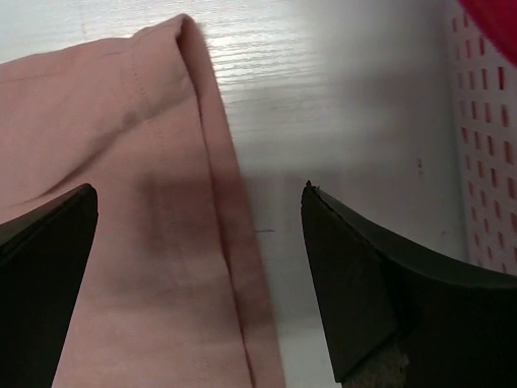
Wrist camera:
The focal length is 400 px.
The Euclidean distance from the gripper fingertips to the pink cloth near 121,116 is 5.8 cm.
